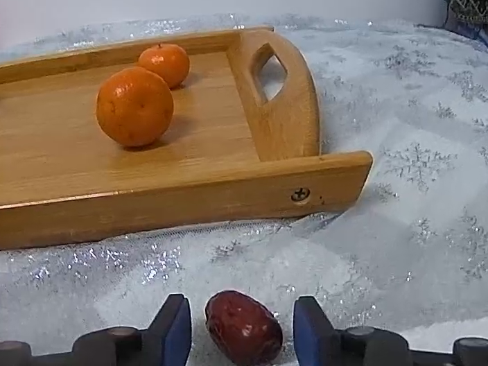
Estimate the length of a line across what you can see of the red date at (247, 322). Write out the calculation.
Physical size ≈ 2.0 cm
Edges: (220, 350), (264, 306)
Size in pixels = sqrt((264 - 220)^2 + (350 - 306)^2) = 62 px
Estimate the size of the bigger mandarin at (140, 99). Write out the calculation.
Physical size ≈ 4.2 cm
Edges: (109, 137), (160, 76)
Size in pixels = sqrt((160 - 109)^2 + (137 - 76)^2) = 80 px
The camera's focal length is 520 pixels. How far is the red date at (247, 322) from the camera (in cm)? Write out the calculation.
Distance from the camera = focal length * physical size / size in pixels = 520 * 2.0 / 62 = 16.8 cm
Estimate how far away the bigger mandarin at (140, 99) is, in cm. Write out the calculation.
Distance from the camera = focal length * physical size / size in pixels = 520 * 4.2 / 80 = 27.3 cm
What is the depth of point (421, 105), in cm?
32.6
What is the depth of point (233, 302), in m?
0.168
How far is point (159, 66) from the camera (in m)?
0.347
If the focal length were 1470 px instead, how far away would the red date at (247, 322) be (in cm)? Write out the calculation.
Distance from the camera = focal length * physical size / size in pixels = 1470 * 2.0 / 62 = 47.4 cm
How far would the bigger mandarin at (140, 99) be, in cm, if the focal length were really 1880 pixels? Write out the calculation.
Distance from the camera = focal length * physical size / size in pixels = 1880 * 4.2 / 80 = 98.7 cm
